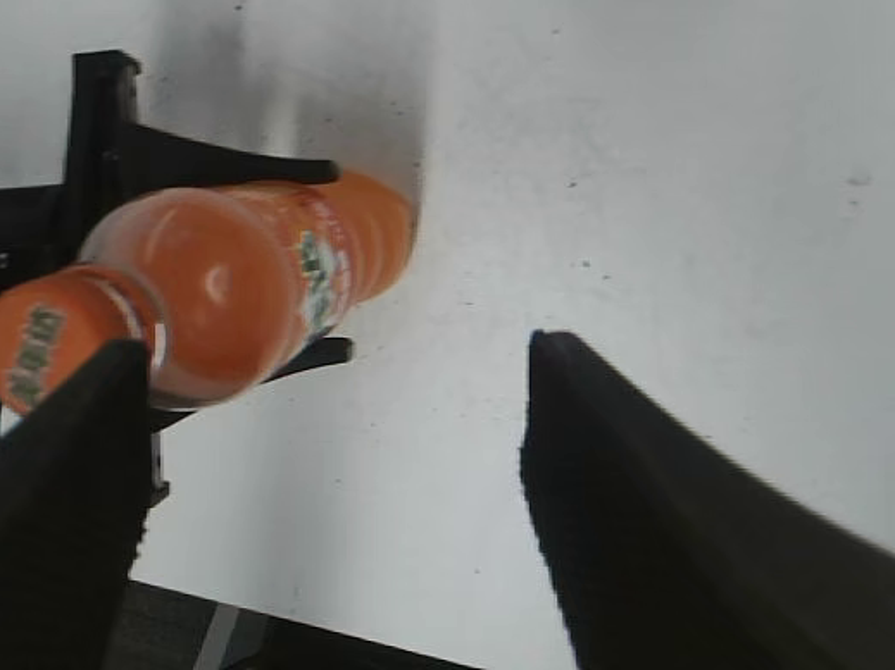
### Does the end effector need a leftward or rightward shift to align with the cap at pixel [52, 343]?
left

